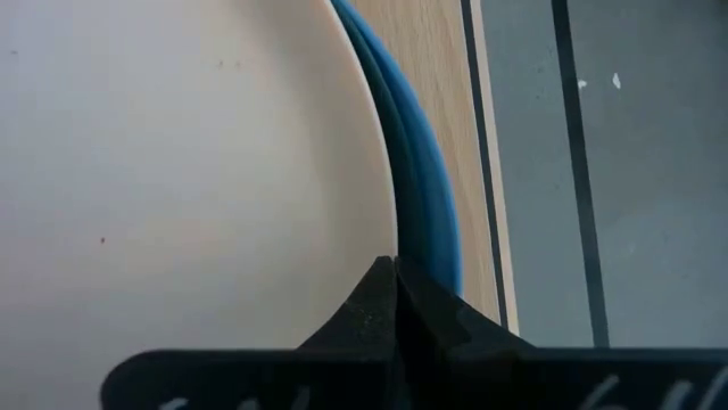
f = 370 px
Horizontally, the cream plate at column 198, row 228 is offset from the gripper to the left.
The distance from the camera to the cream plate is thirteen centimetres.
